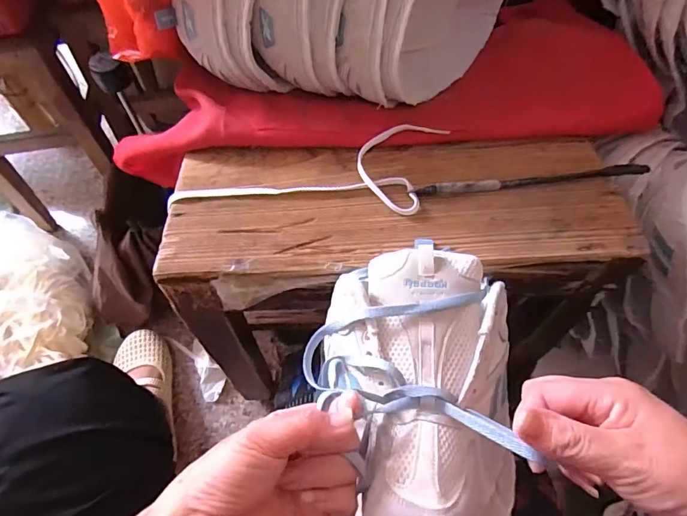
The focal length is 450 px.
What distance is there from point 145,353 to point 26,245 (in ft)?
1.057

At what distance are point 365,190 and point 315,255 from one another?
8.3 centimetres

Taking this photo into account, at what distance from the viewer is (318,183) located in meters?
0.433

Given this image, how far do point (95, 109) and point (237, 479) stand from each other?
766 millimetres

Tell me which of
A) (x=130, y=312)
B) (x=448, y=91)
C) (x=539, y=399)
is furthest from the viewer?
(x=130, y=312)

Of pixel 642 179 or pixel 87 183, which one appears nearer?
pixel 642 179

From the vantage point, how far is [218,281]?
1.253ft

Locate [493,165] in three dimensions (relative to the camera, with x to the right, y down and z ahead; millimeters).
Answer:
(153, -95, 454)

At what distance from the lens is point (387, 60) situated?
39.2 centimetres

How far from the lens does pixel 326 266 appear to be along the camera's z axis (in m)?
0.382

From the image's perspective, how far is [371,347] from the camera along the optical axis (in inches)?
12.65

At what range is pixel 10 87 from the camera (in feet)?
3.304

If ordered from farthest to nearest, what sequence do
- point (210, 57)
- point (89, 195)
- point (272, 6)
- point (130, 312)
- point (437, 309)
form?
point (89, 195) > point (130, 312) > point (210, 57) > point (272, 6) > point (437, 309)

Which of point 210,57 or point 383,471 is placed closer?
point 383,471

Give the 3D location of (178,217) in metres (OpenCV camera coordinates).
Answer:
(-0.152, -0.037, 0.410)

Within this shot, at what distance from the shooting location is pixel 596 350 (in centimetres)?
63.9

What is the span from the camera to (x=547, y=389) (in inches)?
10.72

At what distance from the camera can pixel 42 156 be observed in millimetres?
1069

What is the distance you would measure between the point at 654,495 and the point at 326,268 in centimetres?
25.8

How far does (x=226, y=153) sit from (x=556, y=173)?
13.00 inches

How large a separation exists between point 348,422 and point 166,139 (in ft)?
1.104

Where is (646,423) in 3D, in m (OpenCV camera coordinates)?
(0.167, 0.091, 0.245)

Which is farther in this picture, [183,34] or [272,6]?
[183,34]
